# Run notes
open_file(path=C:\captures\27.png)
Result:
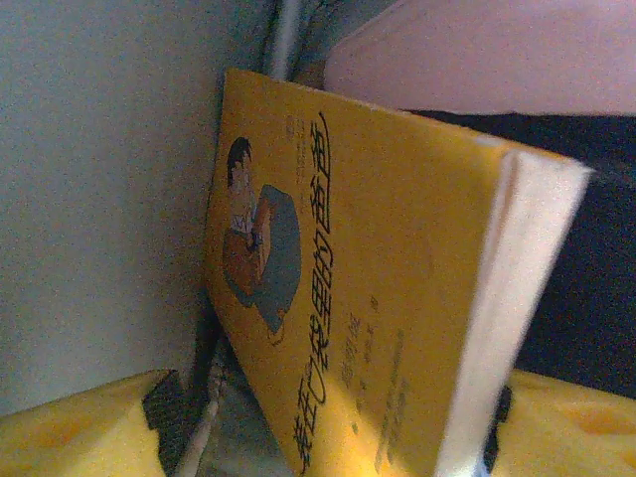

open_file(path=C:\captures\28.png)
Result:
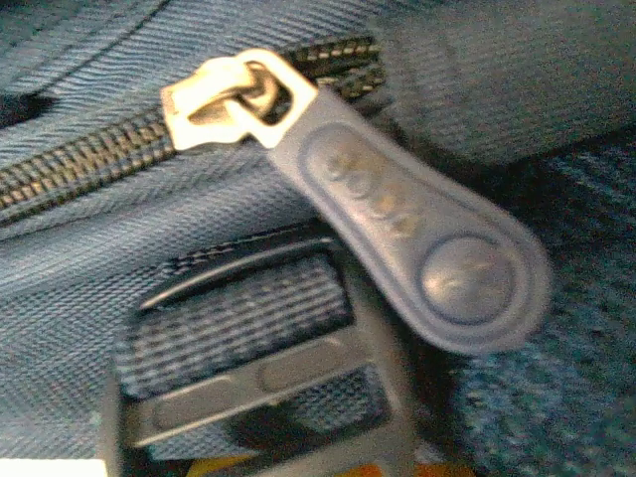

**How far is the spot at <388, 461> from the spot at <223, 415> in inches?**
about 1.1 inches

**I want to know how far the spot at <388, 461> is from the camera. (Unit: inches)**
about 2.3 inches

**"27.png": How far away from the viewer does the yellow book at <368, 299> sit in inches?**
about 4.2 inches

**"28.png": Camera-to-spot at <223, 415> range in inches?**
about 2.6 inches

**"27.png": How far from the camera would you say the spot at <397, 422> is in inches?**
about 3.9 inches

